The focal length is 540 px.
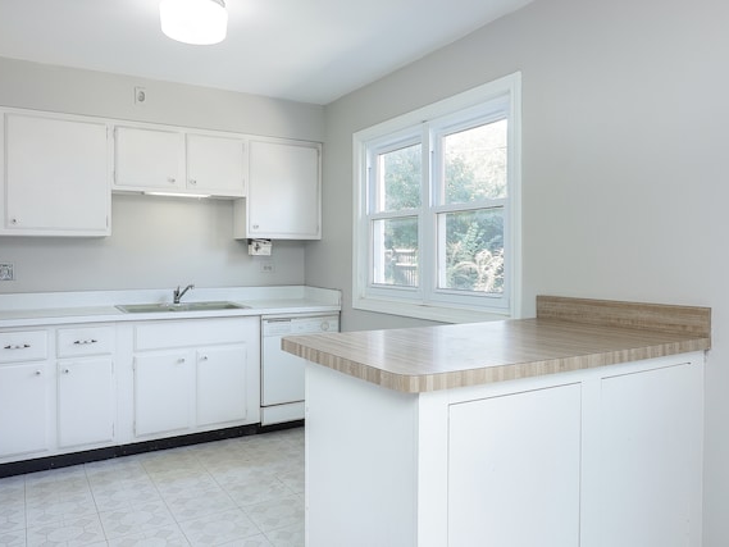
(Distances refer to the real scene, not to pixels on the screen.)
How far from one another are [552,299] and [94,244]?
3.14 metres

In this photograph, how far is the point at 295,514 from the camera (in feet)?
8.83

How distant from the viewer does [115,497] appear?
289cm

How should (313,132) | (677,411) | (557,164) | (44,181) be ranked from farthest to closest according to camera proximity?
(313,132) → (44,181) → (557,164) → (677,411)

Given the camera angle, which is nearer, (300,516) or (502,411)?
(502,411)

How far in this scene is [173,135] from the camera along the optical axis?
3.87m

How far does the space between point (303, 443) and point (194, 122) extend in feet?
7.97

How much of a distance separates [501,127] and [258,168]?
2.05 meters

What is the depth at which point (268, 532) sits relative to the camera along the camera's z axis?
2.51 meters

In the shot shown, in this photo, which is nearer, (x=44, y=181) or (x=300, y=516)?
(x=300, y=516)

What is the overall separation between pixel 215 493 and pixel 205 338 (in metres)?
1.13

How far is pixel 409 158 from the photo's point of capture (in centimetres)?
358

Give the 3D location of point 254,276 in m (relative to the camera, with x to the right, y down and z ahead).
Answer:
(-0.92, 0.02, 4.51)

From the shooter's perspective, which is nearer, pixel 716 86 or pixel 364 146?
pixel 716 86

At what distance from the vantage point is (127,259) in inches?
157

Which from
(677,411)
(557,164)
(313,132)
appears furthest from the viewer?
(313,132)

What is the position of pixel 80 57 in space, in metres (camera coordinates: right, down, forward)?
(-1.76, -1.34, 3.37)

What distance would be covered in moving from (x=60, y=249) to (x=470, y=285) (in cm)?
280

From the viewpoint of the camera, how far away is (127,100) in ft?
12.2

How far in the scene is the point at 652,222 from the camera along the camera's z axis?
79.6 inches

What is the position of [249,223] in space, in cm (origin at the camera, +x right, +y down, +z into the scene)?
(-89, -38, 417)

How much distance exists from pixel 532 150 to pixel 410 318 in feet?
4.39

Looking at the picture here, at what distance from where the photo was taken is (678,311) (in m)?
1.92
